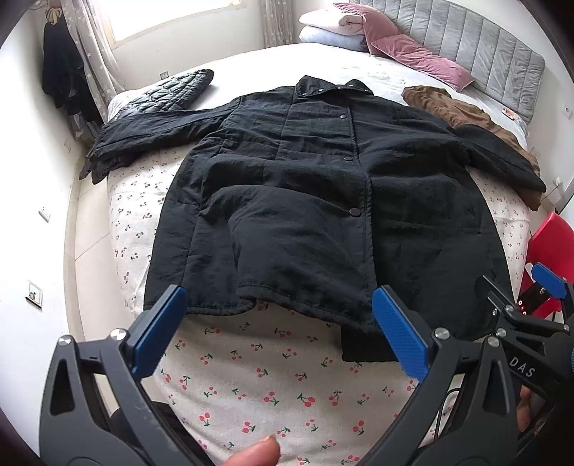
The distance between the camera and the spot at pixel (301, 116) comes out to 447 mm.
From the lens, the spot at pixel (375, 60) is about 929 mm away.
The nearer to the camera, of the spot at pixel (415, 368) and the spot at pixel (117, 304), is the spot at pixel (415, 368).
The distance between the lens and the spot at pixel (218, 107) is 538 mm.
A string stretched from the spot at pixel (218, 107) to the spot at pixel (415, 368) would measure 657 mm.
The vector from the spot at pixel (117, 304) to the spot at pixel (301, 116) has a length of 917 mm.
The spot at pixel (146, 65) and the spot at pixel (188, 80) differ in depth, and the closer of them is the spot at pixel (188, 80).
